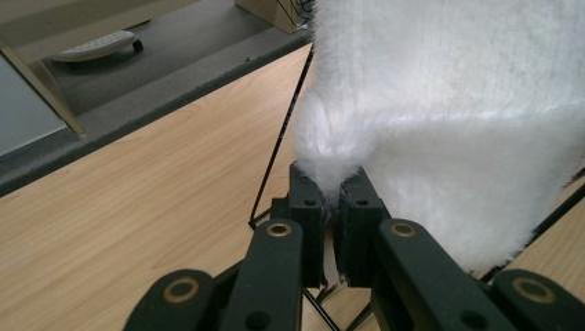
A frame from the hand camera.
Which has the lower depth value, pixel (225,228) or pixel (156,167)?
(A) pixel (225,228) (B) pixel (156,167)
A
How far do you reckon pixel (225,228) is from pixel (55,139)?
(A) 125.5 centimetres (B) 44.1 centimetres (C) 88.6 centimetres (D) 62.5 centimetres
A
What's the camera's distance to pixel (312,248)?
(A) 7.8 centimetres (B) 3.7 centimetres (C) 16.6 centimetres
A
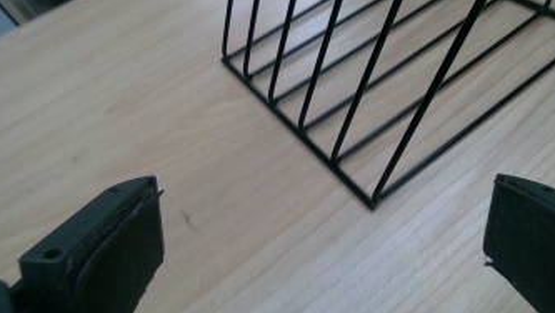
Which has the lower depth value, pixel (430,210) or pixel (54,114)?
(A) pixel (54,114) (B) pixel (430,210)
B
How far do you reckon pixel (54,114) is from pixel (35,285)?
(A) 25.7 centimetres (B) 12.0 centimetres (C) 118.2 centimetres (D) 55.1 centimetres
A
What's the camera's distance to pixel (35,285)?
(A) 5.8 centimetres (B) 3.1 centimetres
A
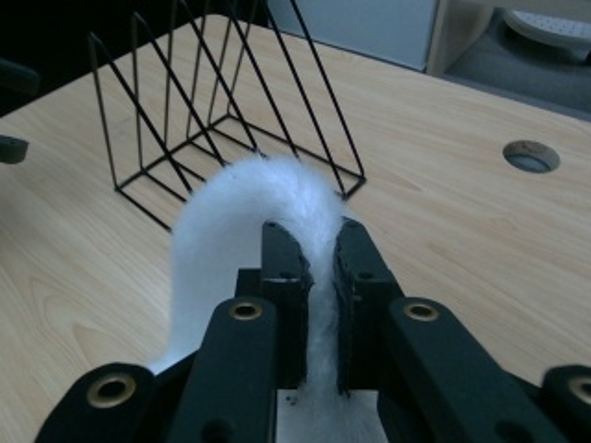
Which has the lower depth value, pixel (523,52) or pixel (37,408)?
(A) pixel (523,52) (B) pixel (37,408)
B
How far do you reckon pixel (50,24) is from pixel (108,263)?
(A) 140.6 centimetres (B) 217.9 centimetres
A
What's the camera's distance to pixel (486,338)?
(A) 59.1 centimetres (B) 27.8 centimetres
B
